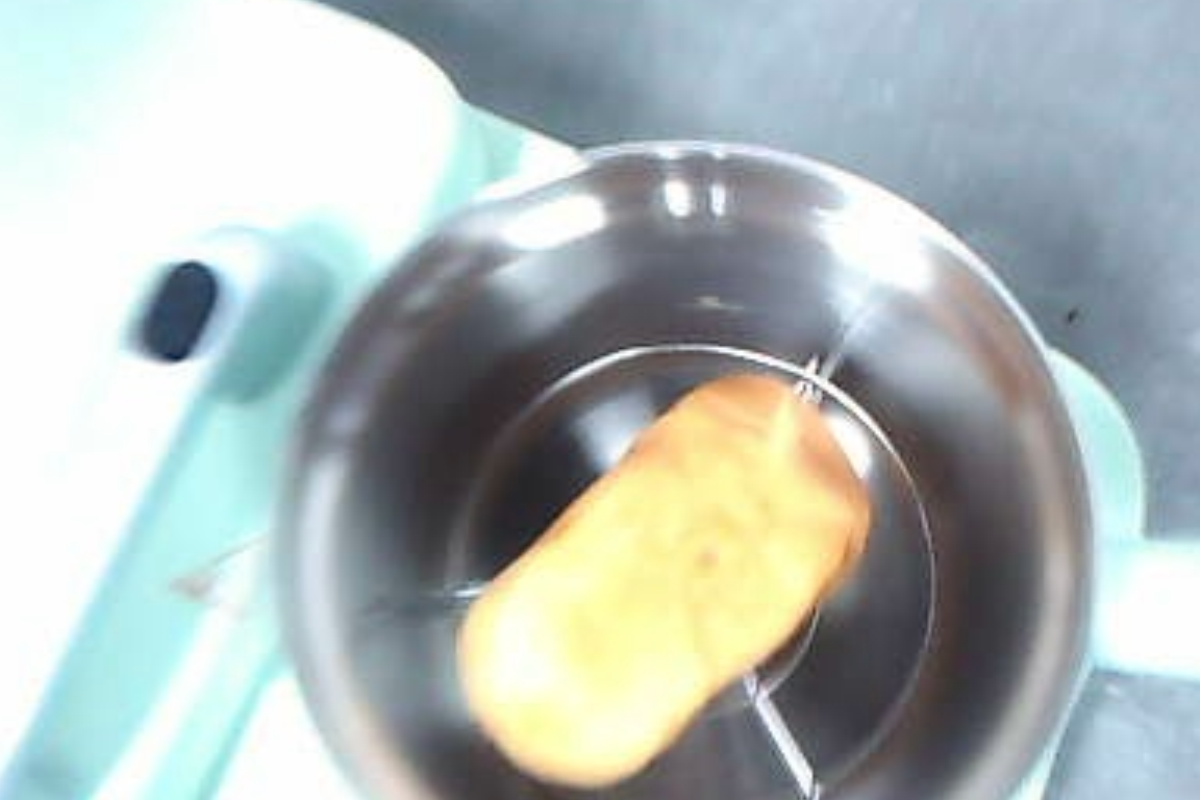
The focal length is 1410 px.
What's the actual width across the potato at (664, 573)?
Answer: Approx. 4.5 cm
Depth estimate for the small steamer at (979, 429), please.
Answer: Approx. 26.3 cm
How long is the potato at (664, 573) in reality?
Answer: Approx. 8.8 cm
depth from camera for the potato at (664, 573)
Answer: Approx. 26.1 cm
